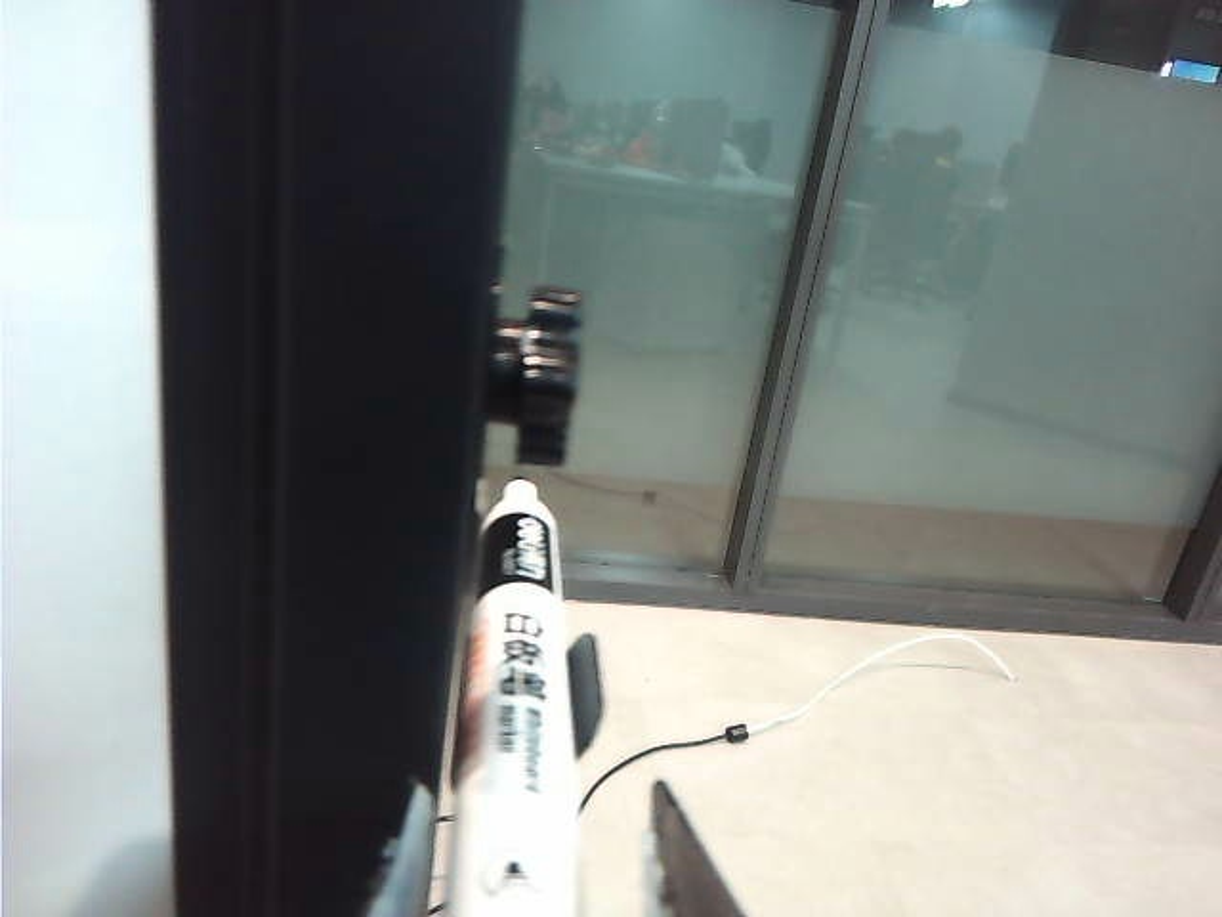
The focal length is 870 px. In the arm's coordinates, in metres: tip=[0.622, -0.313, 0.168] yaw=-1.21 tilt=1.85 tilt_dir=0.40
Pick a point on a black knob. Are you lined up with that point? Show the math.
Black knob: pixel (531, 373)
Going straight down, the gripper lands at: (536, 824)
Error right in the picture ~ -0.008 m
Error up in the picture ~ 0.016 m
Picture right, in the arm's axes = (cos(yaw), sin(yaw)) = (cos(-1.21), sin(-1.21)) = (0.353, -0.936)
Picture up, in the arm's axes = (-sin(yaw), cos(yaw)) = (0.936, 0.353)
Move = error right * picture right + error up * picture up = -0.008 * (0.353, -0.936) + 0.016 * (0.936, 0.353) = (0.012, 0.013) m
New position = tip + move = (0.622, -0.313) + (0.012, 0.013) = (0.634, -0.300) m
Length of the move = sqrt(0.012**2 + 0.013**2) = 0.018 m
Lined up (within 0.02 m)? 0.018 < 0.02, so yes
